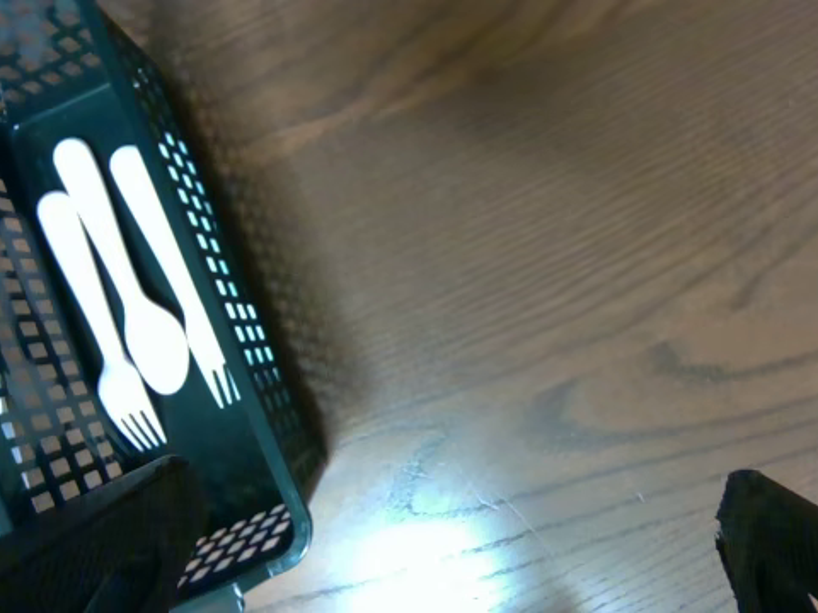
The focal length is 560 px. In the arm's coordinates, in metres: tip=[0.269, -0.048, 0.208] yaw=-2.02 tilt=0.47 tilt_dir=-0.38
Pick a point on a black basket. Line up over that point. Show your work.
Black basket: at (36, 77)
Where the gripper would land: (472, 381)
Offset right in the image ≈ -0.240 m
Offset up in the image ≈ 0.165 m
Image right, in the arm's axes = (cos(yaw), sin(yaw)) = (cos(-2.02), sin(-2.02)) = (-0.434, -0.901)
Image up, in the arm's axes = (-sin(yaw), cos(yaw)) = (0.901, -0.434)
Move = offset right · image right + offset up · image up = -0.240 · (-0.434, -0.901) + 0.165 · (0.901, -0.434) = (0.253, 0.145) m
New position = tip + move = (0.269, -0.048) + (0.253, 0.145) = (0.522, 0.097) m
Distance to move = √(0.253² + 0.145²) = 0.292 m
Lined up before moving (within 0.02 m)? 0.292 ≥ 0.02, so no
